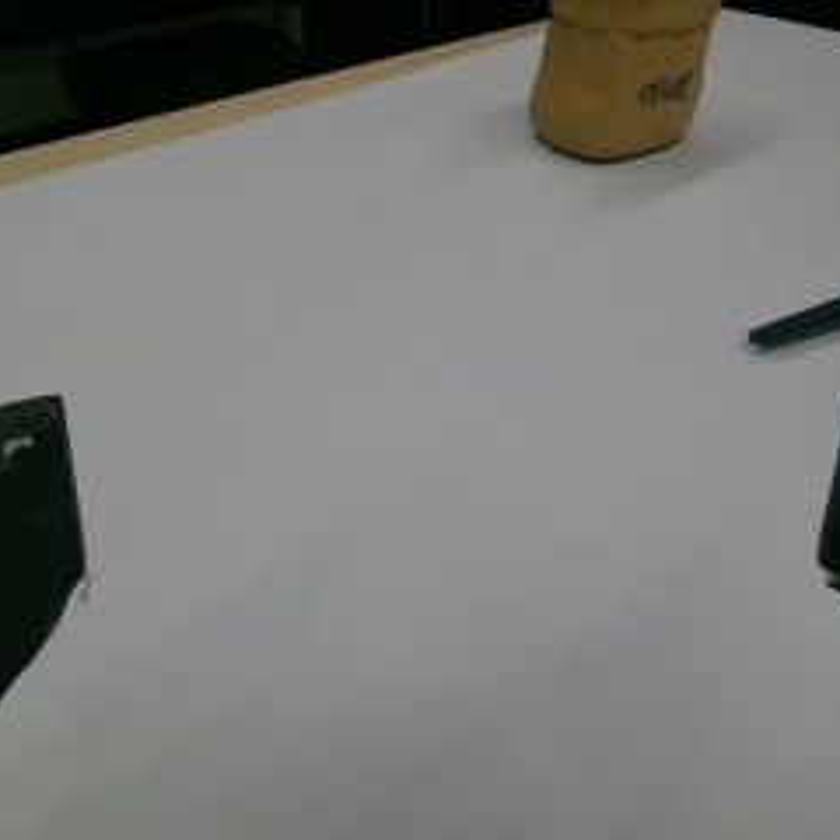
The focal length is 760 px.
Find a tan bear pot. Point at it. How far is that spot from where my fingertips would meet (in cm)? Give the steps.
Where the fingertips would meet: at (467, 433), depth ≈ 11.2 cm
Tan bear pot: at (617, 85), depth ≈ 35.0 cm
Ahead = object depth - fingertip depth = 35.0 - 11.2 = 23.8 cm
Right of the fingertips ≈ 9.1 cm
Down from the fingertips ≈ -15.7 cm
Total distance = √(ahead² + right² + down²) = √(23.8² + 9.1² + (-15.7)²) = 29.9 cm
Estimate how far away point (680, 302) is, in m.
0.281
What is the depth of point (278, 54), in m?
1.276
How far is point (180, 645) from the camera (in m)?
0.176
